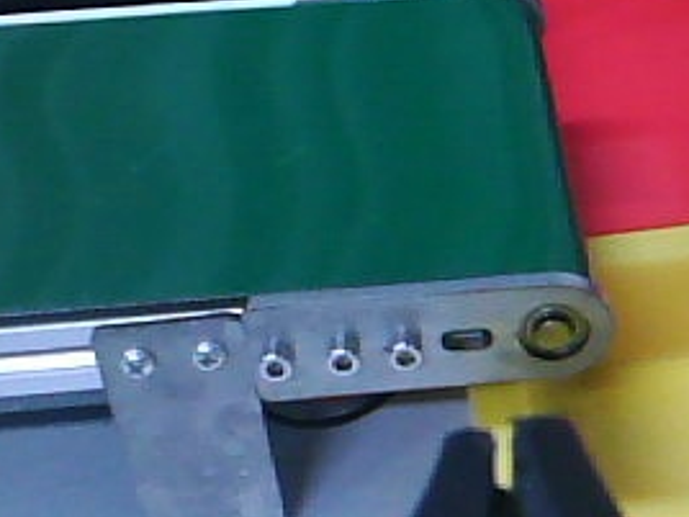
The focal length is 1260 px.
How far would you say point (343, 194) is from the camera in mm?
317

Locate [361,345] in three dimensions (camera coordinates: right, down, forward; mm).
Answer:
(4, 19, 286)

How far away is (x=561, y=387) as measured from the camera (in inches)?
13.67

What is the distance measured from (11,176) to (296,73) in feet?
0.275

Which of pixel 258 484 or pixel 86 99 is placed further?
pixel 86 99

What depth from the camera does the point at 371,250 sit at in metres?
0.296

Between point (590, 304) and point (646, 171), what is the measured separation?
16.4 cm

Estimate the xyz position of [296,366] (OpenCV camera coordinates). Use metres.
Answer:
(-0.010, 0.024, 0.289)

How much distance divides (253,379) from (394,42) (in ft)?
0.431

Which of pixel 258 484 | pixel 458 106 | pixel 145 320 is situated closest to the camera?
pixel 145 320

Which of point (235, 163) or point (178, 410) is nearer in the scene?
point (178, 410)

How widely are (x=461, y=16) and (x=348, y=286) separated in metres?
0.137

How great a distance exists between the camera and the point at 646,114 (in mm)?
460

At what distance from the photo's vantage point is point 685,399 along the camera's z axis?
33.7cm

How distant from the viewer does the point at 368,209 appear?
31.0 cm

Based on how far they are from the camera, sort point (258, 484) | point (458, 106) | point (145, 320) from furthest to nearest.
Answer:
1. point (458, 106)
2. point (258, 484)
3. point (145, 320)

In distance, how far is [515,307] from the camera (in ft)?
0.921

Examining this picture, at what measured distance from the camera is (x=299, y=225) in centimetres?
30.8

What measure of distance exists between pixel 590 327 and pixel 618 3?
0.952ft

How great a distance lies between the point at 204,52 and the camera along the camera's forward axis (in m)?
0.386

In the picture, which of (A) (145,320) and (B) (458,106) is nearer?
(A) (145,320)

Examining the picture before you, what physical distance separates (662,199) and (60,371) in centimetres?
21.3

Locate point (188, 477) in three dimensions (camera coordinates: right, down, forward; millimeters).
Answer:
(-36, 52, 313)
